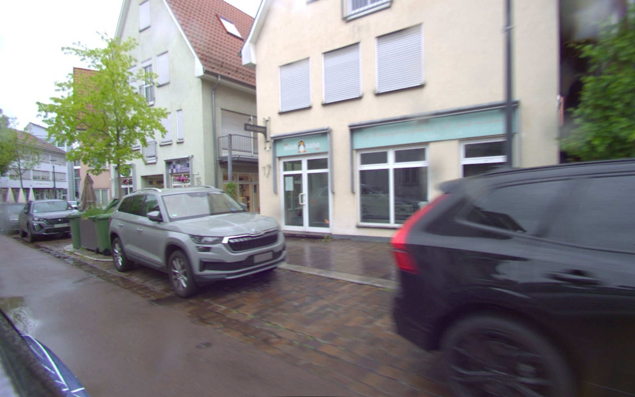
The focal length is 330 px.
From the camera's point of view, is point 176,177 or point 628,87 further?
point 176,177

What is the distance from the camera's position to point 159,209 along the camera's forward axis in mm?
5572

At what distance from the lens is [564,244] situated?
187cm

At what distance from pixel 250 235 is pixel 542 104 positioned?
20.3 feet

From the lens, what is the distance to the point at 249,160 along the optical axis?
1462 centimetres

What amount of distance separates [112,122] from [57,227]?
527 centimetres

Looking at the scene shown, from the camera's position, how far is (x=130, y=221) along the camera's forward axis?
20.3 feet

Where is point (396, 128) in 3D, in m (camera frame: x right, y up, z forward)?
(2.09, 1.65, 8.19)

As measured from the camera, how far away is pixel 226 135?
49.4ft

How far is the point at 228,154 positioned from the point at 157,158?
161 inches

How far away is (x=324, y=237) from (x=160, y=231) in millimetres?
5180

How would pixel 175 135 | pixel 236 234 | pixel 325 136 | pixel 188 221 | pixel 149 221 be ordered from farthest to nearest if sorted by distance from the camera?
pixel 175 135
pixel 325 136
pixel 149 221
pixel 188 221
pixel 236 234

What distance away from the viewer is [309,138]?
9652 millimetres

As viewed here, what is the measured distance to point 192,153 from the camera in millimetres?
14433

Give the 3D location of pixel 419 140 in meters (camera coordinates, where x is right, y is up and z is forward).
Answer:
(2.56, 1.32, 7.89)

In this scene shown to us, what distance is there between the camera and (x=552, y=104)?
6438 millimetres

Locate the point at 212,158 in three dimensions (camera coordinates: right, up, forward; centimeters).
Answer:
(-435, 165, 1436)

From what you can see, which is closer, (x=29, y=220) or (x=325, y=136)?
(x=325, y=136)

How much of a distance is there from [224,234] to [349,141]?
5198 millimetres

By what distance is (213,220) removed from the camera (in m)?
5.33

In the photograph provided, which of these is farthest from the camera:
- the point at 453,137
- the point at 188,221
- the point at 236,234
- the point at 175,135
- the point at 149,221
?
the point at 175,135

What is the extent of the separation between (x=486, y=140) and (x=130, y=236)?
24.8 feet
